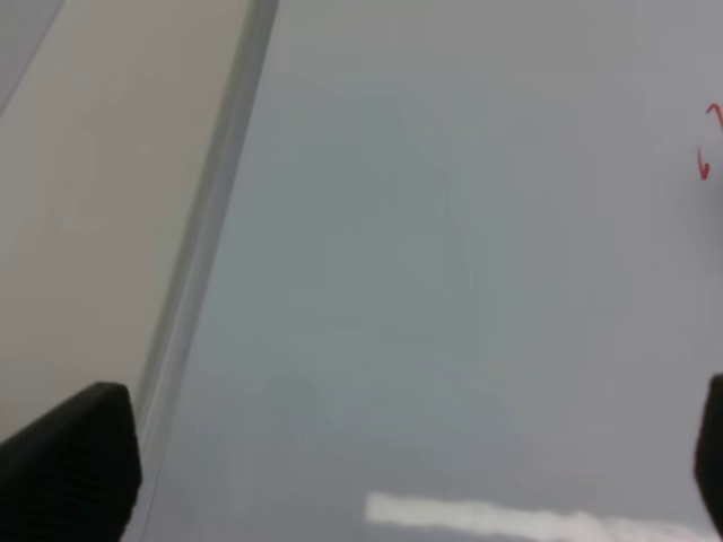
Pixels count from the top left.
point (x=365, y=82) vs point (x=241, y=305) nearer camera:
Point (x=241, y=305)
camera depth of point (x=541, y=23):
0.53 m
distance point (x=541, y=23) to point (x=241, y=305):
0.32 m
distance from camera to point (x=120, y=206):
0.48 m
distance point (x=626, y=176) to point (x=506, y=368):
0.16 m
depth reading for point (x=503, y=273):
0.43 m
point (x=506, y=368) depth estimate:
0.40 m
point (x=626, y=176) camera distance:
0.45 m
